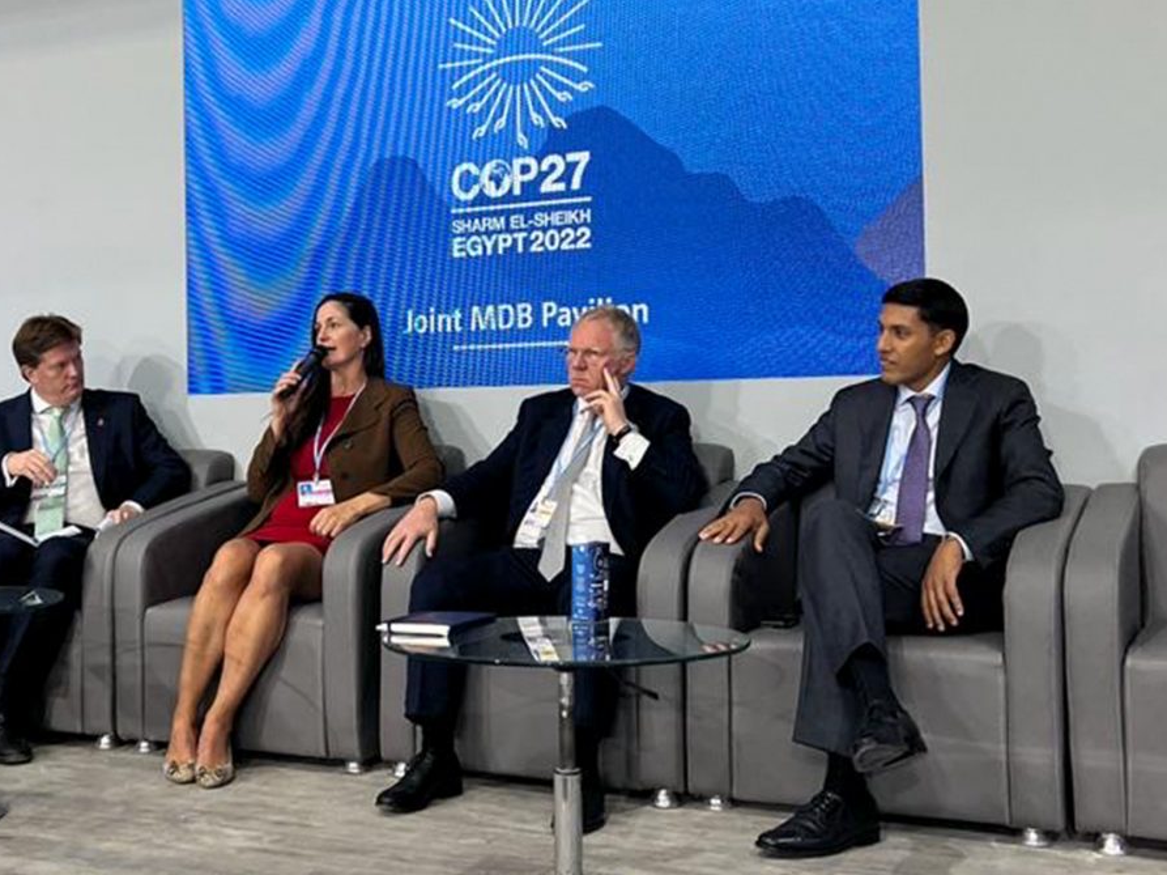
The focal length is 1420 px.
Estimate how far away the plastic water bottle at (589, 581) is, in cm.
289.8
